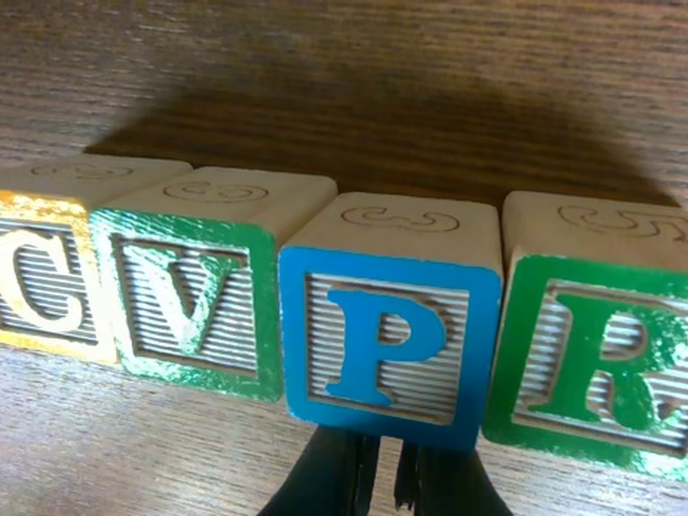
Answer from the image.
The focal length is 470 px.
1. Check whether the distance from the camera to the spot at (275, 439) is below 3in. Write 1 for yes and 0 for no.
0
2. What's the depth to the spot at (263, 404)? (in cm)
around 11.7cm
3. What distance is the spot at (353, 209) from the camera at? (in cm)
around 7.7cm
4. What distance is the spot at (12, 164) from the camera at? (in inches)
around 4.3in
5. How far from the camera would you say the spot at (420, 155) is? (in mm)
around 84mm
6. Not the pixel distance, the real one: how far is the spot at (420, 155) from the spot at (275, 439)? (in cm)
around 8.1cm
